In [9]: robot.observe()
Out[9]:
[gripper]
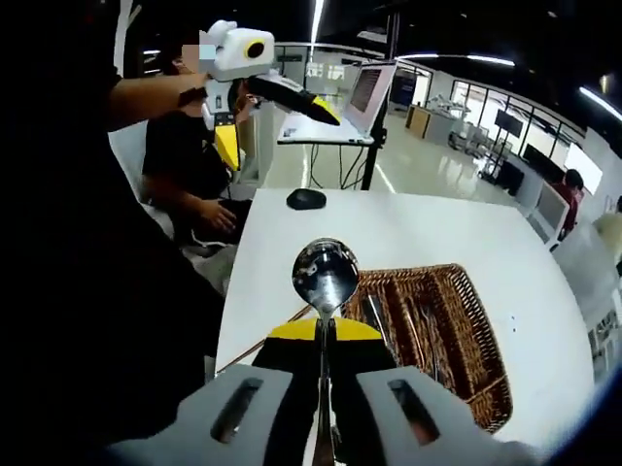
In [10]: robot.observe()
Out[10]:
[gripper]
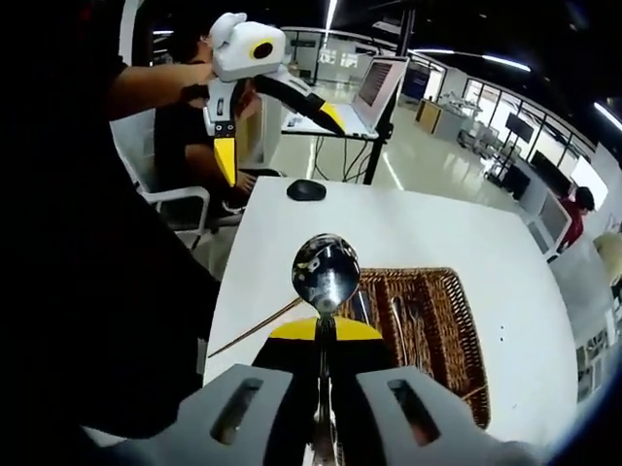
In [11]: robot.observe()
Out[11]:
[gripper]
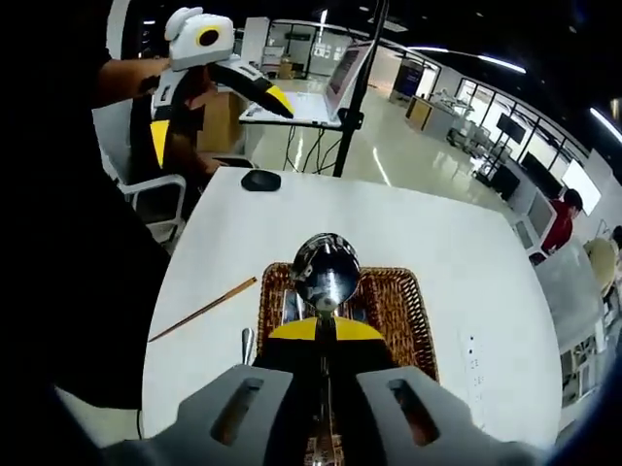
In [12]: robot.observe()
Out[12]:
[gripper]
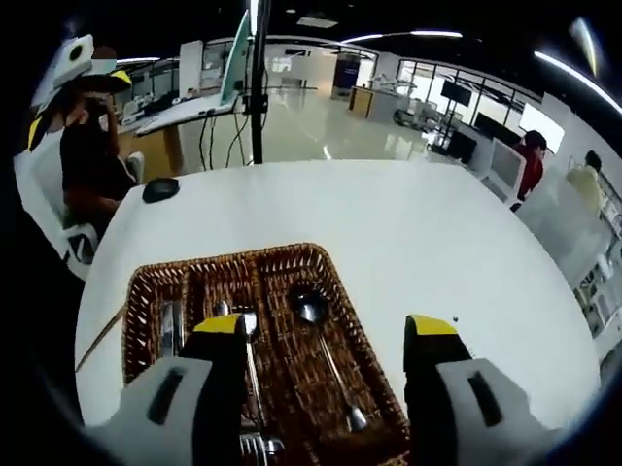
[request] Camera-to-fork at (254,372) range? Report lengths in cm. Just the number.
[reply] 16.1
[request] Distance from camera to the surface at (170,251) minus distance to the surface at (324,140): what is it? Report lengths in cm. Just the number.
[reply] -275.1
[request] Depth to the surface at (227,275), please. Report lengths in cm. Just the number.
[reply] 23.1
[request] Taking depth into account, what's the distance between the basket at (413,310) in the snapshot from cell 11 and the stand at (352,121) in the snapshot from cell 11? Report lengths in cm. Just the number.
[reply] 59.2
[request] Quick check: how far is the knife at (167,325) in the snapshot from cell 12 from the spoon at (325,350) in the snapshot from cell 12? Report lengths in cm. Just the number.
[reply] 19.1
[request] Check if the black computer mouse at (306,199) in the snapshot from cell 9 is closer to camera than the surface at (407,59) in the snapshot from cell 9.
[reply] Yes.
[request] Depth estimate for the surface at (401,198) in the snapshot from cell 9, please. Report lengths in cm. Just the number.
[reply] 59.6
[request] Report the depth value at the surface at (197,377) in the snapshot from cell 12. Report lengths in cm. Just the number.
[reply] 4.9
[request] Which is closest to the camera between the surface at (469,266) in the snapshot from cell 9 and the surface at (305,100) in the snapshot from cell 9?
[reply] surface at (305,100) in the snapshot from cell 9
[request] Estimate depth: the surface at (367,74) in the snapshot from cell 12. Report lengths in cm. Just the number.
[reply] 510.2
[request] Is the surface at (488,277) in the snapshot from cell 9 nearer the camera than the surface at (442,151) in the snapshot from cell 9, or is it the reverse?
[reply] surface at (488,277) in the snapshot from cell 9
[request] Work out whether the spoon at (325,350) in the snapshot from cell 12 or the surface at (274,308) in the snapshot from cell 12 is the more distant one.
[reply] surface at (274,308) in the snapshot from cell 12
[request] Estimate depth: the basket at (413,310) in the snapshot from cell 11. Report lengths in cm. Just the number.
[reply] 30.8
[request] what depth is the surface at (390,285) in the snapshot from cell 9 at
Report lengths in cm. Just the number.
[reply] 32.9
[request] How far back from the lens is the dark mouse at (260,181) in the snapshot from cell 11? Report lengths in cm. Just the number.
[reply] 47.4
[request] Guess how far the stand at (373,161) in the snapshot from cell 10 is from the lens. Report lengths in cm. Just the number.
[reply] 74.4
